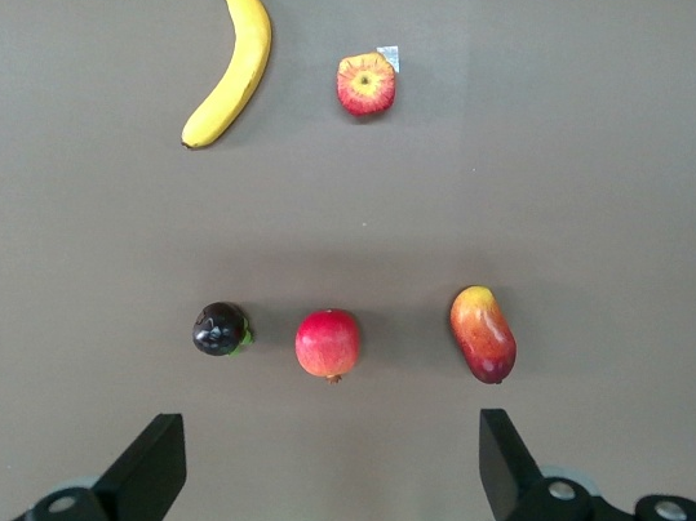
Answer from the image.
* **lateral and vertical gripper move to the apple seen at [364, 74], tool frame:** 0.7 cm right; 19.5 cm up
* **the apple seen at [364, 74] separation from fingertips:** 41.7 cm
